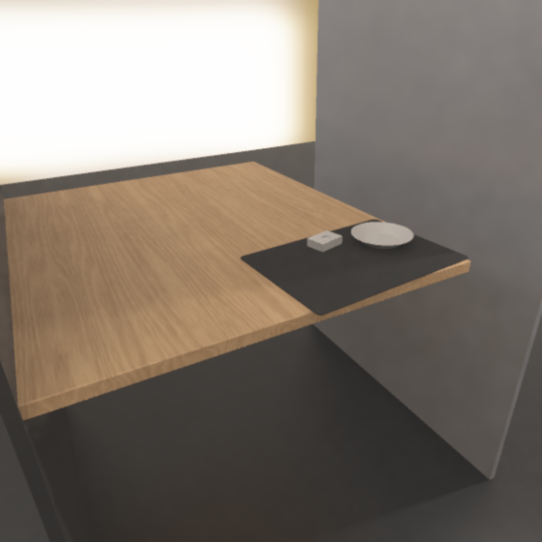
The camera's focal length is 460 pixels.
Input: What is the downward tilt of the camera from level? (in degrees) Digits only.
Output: 27
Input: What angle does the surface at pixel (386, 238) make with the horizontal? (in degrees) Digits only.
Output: 1
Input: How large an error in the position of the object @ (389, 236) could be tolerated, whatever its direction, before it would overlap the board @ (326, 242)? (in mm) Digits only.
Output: 23
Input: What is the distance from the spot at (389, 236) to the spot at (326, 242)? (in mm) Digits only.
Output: 167
